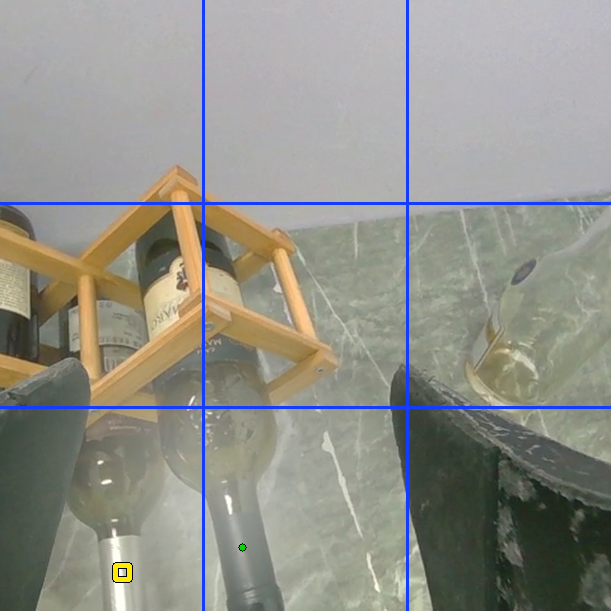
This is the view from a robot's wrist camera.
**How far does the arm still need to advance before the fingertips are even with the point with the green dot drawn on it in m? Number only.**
0.007

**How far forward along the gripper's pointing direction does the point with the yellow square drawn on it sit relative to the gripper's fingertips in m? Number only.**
0.009

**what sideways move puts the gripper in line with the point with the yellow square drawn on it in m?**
left by 0.083

